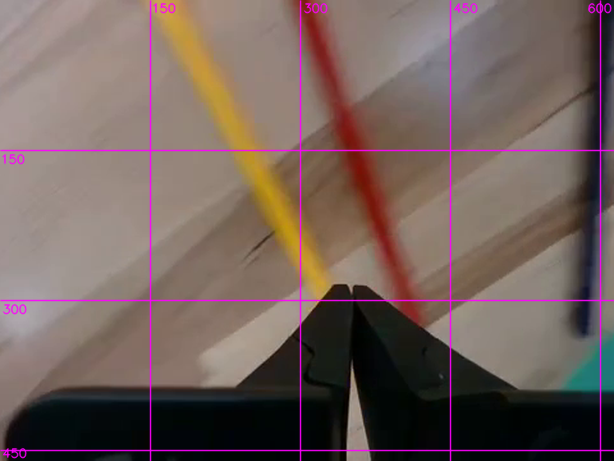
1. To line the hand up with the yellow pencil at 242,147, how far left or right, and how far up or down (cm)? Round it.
left: 4 cm, up: 3 cm
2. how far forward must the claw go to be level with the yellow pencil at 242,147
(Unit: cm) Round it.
around 5 cm
